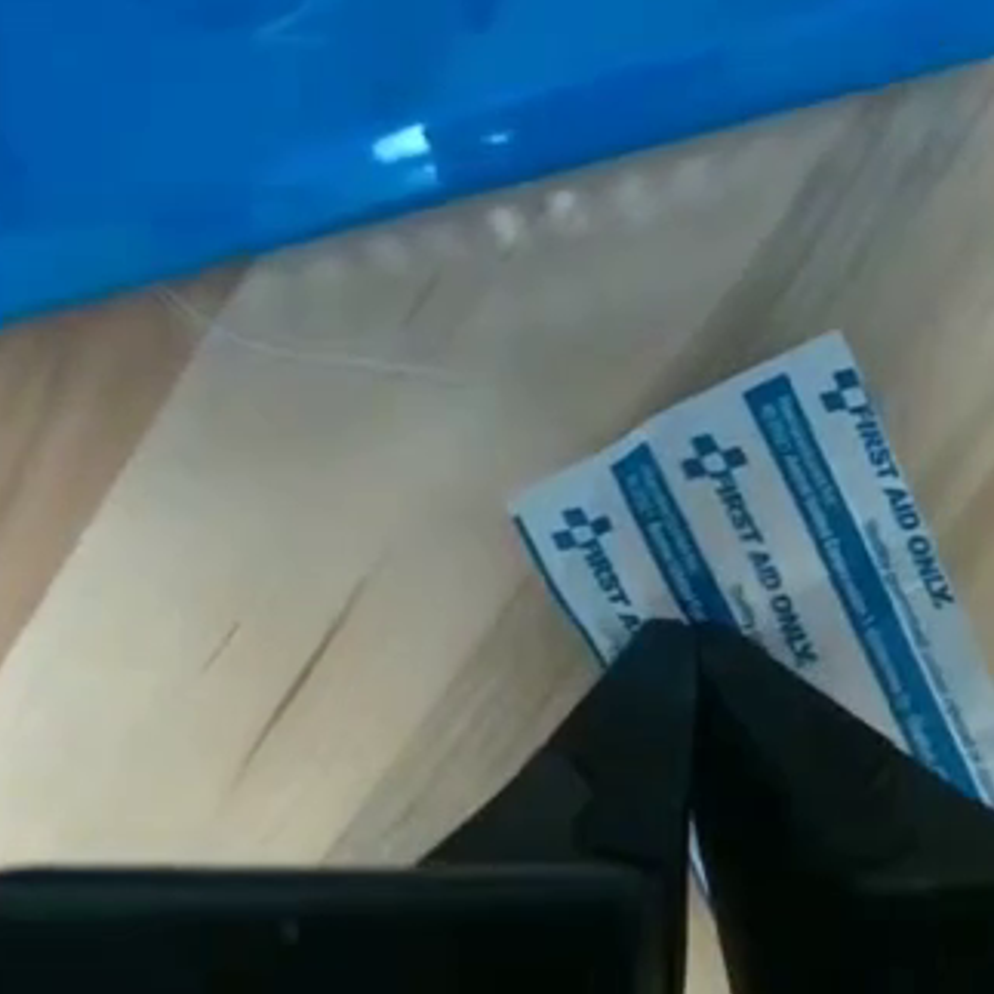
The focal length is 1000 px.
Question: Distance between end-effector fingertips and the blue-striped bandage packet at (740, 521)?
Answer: 0.7 inches

